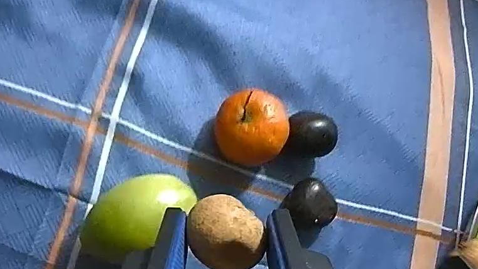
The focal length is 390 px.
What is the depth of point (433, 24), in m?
0.271
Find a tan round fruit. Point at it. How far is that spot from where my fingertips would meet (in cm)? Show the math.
Where the fingertips would meet: pixel (221, 218), depth ≈ 13.1 cm
Tan round fruit: pixel (223, 229), depth ≈ 11.2 cm
Forward = object depth − fingertip depth = 11.2 − 13.1 = -1.9 cm
Right of the fingertips ≈ 0.1 cm
Down from the fingertips ≈ -0.1 cm
Distance = √(forward² + right² + down²) = √((-1.9)² + 0.1² + (-0.1)²) = 1.9 cm
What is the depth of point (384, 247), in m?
0.211
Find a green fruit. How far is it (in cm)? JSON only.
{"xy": [122, 224], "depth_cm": 14.9}
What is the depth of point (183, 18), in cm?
20.9
